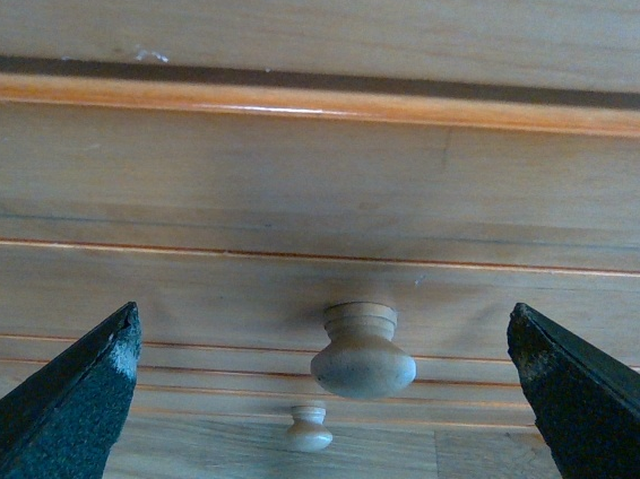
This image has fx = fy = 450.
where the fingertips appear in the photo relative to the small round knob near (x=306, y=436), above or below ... above
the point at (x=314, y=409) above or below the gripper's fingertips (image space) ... below
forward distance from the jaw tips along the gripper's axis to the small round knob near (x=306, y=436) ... 69 mm
